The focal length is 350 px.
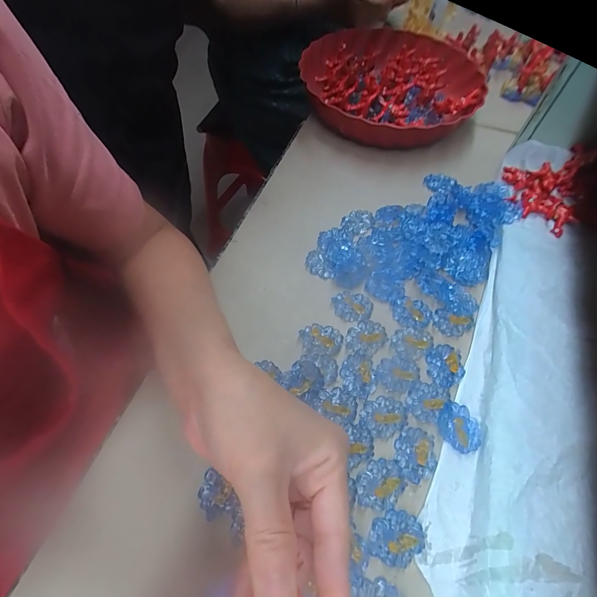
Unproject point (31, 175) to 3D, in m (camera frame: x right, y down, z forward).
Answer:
(-0.154, -0.071, 0.202)

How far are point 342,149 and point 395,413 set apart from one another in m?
0.345

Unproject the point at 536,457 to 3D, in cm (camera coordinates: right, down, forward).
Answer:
(17.2, 11.5, 25.5)

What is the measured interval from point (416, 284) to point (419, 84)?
32.3 cm

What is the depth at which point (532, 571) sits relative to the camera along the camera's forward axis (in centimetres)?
22.4

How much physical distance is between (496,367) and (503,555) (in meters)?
0.133

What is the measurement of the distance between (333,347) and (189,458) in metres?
0.143

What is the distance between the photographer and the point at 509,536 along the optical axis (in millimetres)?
234

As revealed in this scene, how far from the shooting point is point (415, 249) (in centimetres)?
34.3

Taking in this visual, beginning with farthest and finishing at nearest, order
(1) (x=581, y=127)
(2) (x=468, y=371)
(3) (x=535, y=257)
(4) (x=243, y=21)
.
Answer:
(4) (x=243, y=21), (1) (x=581, y=127), (3) (x=535, y=257), (2) (x=468, y=371)

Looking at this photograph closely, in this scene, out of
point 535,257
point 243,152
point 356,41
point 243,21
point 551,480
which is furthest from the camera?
point 243,152

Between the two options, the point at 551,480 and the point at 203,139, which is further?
the point at 203,139

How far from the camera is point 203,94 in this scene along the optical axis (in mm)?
802

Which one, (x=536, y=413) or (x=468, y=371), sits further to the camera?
(x=468, y=371)

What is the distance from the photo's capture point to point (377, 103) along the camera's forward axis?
0.480 m

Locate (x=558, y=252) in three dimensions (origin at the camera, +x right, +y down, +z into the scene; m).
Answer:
(0.259, -0.046, 0.351)

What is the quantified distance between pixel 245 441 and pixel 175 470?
143mm

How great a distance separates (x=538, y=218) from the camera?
1.238ft

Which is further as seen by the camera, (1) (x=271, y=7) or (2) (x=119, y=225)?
(1) (x=271, y=7)

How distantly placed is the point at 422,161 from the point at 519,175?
122 mm

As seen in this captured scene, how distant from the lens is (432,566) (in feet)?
0.775

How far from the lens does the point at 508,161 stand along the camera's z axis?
41.7 centimetres

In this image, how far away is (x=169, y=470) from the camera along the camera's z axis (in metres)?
0.263
